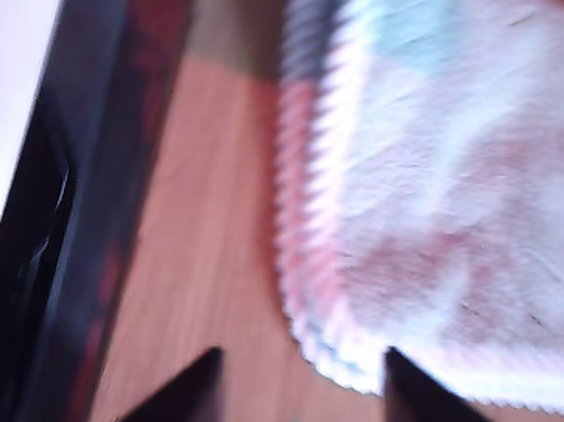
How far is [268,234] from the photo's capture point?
7.87 inches

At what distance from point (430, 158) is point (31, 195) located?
2.250 feet

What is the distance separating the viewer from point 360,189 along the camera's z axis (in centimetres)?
20.8

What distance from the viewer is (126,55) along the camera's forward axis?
0.984m

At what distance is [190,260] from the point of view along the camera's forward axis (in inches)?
7.49

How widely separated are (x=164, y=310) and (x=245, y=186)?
0.138 feet

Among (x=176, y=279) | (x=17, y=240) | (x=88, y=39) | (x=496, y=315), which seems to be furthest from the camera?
(x=88, y=39)

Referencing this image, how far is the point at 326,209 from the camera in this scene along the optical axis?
0.201 m

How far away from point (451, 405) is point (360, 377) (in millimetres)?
96

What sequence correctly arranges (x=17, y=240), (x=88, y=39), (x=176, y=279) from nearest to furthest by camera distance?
(x=176, y=279)
(x=17, y=240)
(x=88, y=39)

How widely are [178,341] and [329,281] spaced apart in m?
0.046

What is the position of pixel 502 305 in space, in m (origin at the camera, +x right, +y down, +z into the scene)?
(0.069, 0.030, 0.220)

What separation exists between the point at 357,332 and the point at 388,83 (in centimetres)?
7.7

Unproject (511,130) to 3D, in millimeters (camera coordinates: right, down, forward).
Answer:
(77, -27, 235)

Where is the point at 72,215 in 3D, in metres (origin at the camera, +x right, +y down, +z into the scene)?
(-0.261, 0.006, 0.884)

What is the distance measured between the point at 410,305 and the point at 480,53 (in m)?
0.088

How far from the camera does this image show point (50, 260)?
83.5 centimetres

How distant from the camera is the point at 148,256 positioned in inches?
7.35

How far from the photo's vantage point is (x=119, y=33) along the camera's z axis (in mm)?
987

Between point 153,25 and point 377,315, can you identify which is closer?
point 377,315

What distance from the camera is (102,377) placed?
0.581 feet
